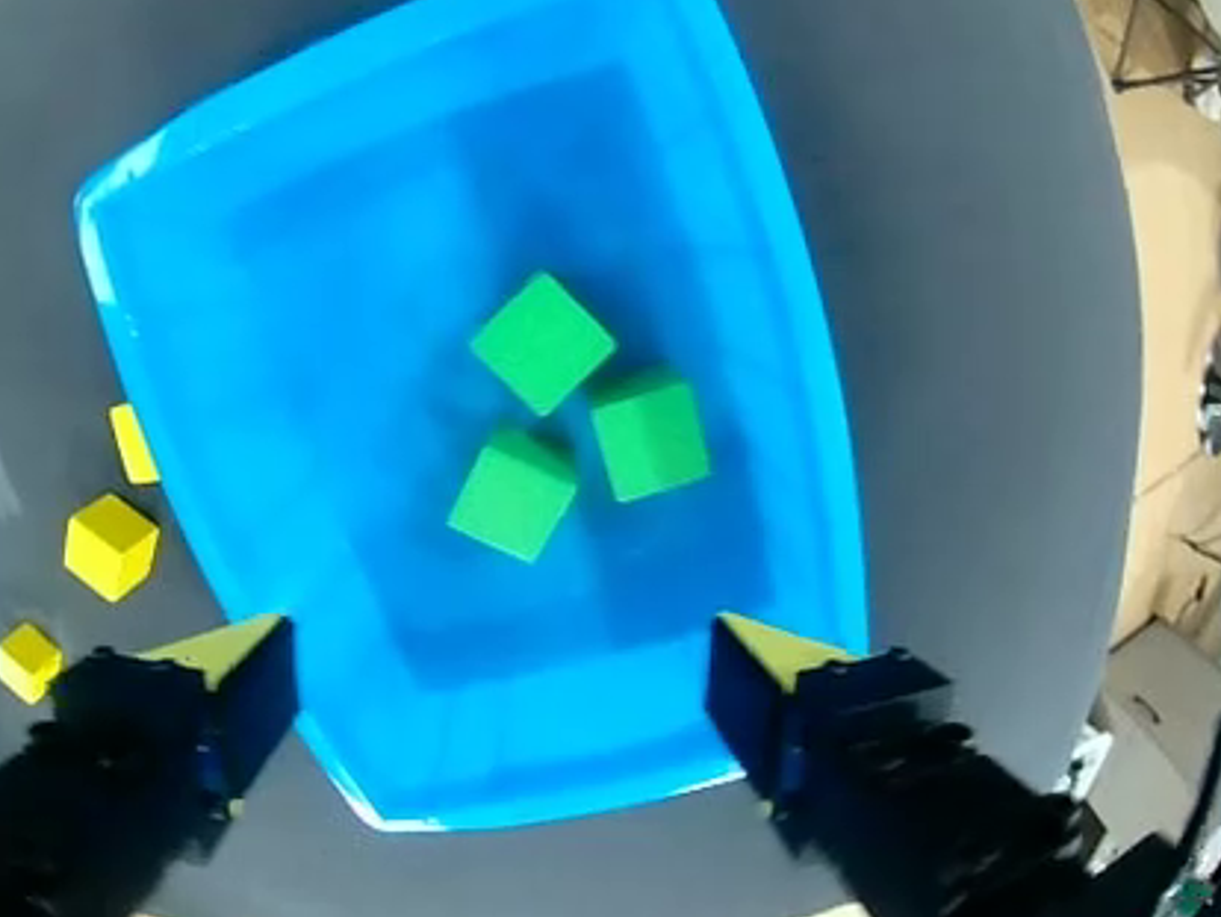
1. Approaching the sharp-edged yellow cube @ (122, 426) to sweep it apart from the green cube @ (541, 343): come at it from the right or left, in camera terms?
right
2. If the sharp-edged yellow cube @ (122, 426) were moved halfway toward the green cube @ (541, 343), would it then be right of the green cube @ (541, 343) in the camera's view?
no
